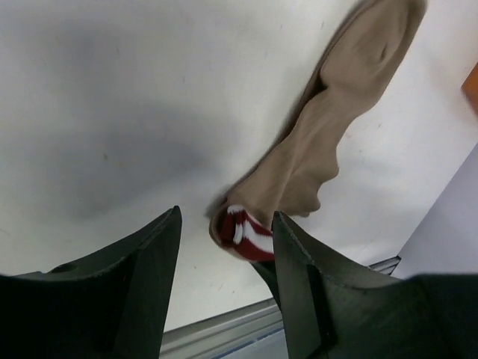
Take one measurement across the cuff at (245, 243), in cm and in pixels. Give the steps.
True size ≈ 2.8 cm
Edge pixels: (239, 256), (256, 221)
Apparent size = √((256 - 239)² + (256 - 221)²) = 39 px
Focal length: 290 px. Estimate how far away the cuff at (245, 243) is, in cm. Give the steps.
Depth = focal length · true size / apparent size = 290 · 2.8 / 39 = 20.8 cm
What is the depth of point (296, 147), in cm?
22.2
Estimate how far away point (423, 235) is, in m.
0.664
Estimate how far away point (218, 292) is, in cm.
28.1
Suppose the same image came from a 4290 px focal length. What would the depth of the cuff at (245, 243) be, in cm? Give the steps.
Depth = focal length · true size / apparent size = 4290 · 2.8 / 39 = 308.0 cm
